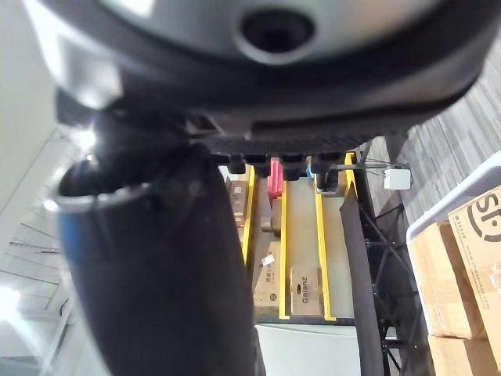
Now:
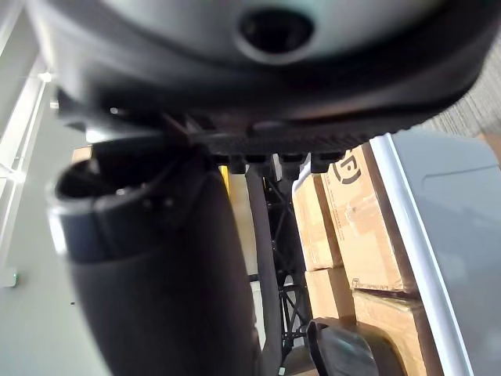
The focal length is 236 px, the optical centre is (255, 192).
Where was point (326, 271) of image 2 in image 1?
[460, 342]
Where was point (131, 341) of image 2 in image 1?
on the gripper
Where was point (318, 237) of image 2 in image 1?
[447, 298]
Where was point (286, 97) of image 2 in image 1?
on the gripper
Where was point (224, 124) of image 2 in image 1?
on the gripper
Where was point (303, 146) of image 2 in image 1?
on the gripper
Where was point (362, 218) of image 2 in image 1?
out of view
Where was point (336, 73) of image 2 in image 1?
on the gripper
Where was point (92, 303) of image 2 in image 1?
on the gripper
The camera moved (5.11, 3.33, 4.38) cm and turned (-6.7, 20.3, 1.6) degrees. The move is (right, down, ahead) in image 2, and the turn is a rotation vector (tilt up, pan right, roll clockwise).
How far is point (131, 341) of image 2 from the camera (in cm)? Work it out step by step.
In image 1: it moves with the camera, so can't triangulate
Depth by eye ~ 5.2 cm
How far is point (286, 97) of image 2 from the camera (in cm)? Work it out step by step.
In image 1: it moves with the camera, so can't triangulate
Depth by eye ~ 5.3 cm
